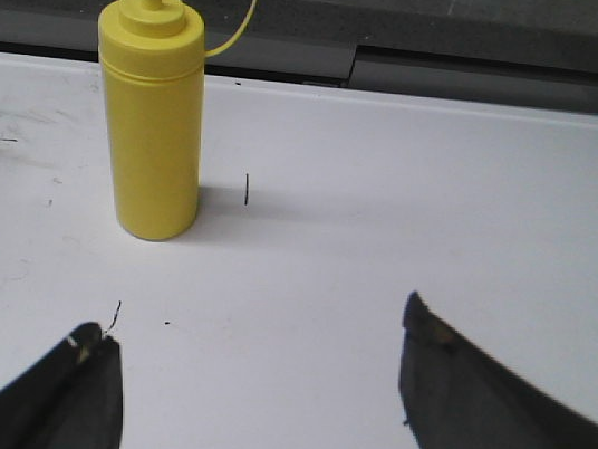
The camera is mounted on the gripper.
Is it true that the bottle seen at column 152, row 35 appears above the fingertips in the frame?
Yes.
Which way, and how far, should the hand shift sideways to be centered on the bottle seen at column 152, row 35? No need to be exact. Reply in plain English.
Measured sideways from the fingers, the position of the bottle seen at column 152, row 35 is 6 centimetres to the left.
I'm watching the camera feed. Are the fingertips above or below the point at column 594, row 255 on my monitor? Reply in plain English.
In the image, the fingertips are below the point at column 594, row 255.
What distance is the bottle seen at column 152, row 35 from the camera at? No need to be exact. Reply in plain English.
The z-distance from the camera to the bottle seen at column 152, row 35 is 31 centimetres.
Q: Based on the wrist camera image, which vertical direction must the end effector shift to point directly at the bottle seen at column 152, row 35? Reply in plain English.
To point straight at the bottle seen at column 152, row 35, the robot's hand shifts in its camera picture up.
